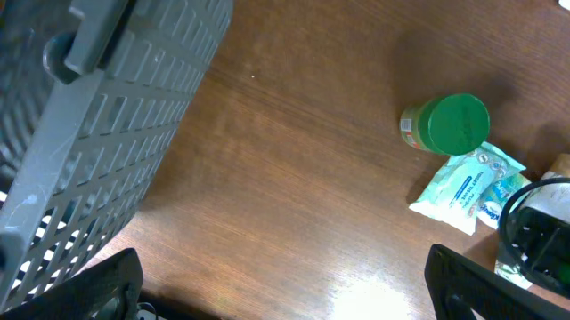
Query: Fingertips to the grey slotted basket at (111, 116), what's the distance?
1: 152.1 cm
2: 15.2 cm
3: 32.7 cm
4: 70.6 cm
Result: 2
